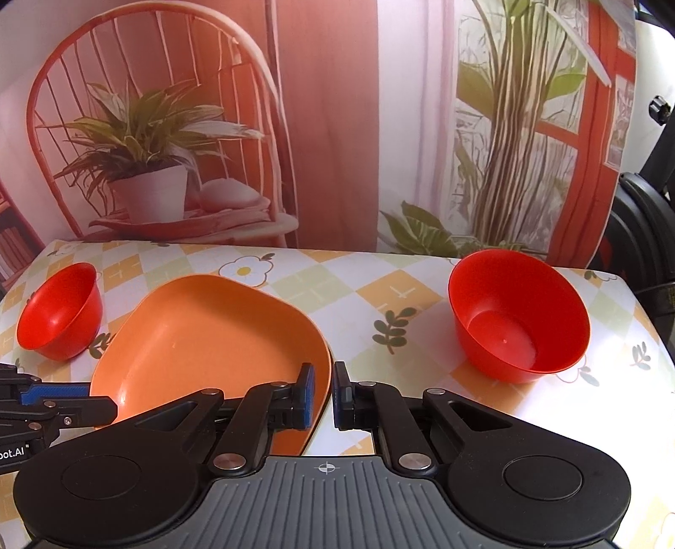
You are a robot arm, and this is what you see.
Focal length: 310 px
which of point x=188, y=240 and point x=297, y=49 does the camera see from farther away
Point x=188, y=240
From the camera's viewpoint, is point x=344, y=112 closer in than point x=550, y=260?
Yes
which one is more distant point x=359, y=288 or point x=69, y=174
Point x=69, y=174
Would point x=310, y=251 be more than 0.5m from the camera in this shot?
No
